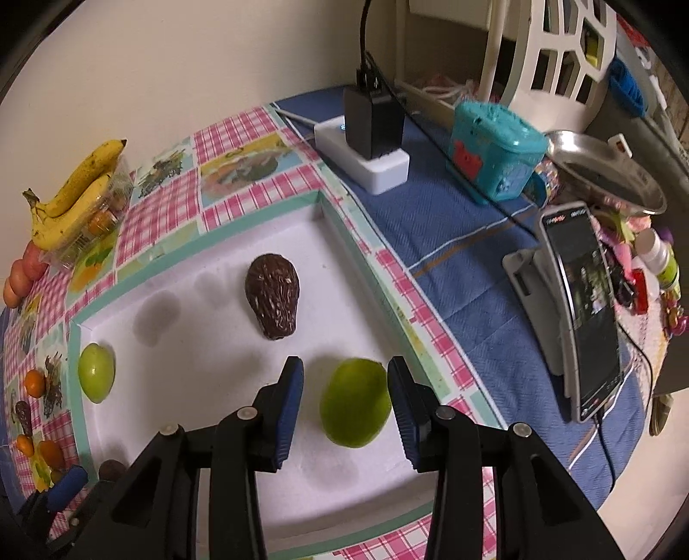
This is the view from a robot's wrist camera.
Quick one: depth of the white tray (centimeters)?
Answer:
approx. 17.2cm
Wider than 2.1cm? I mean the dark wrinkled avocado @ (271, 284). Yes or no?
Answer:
yes
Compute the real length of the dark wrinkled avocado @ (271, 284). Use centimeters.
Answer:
approx. 5.5cm
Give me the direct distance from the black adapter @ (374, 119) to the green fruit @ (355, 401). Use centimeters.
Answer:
approx. 20.1cm
